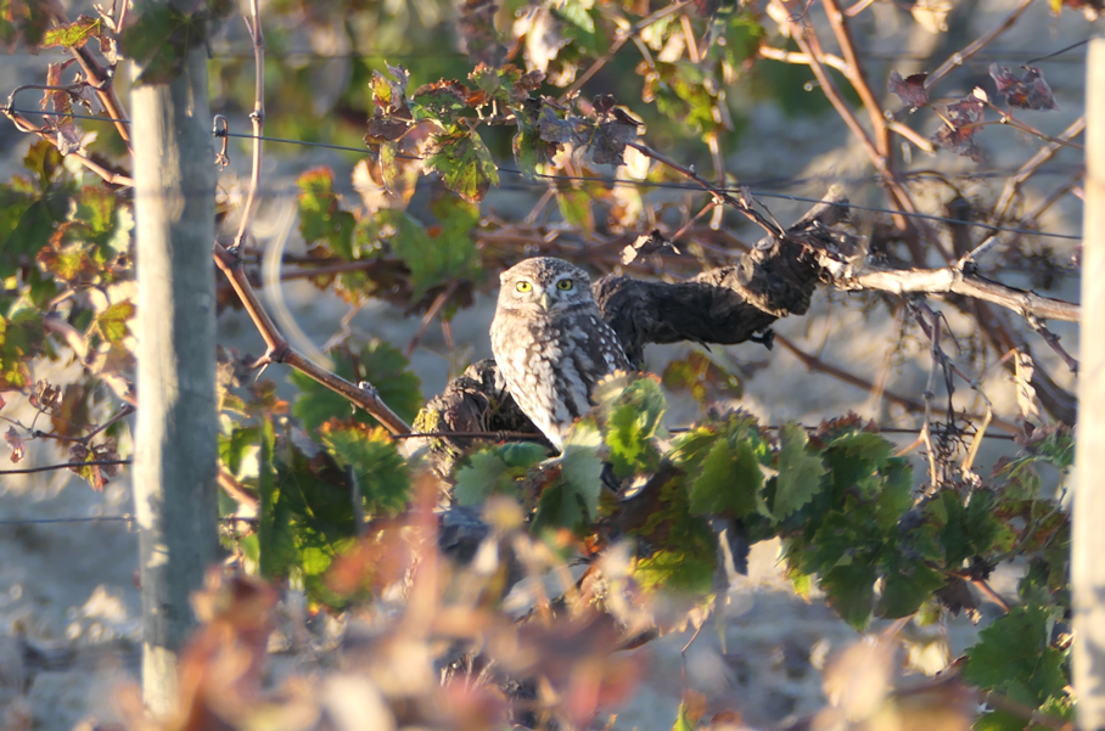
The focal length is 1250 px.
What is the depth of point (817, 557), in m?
1.595
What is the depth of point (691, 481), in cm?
154.2
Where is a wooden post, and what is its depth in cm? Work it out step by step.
Location: (175, 363)
Edge pixels: (151, 3), (170, 713)
Apparent span = √((170 - 151)² + (713 - 3)²) = 710 px
True span ≈ 76.0 cm
Distance from the camera = focal length · true span / apparent span = 1250 · 76.0 / 710 = 133.8 cm
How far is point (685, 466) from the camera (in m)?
1.555
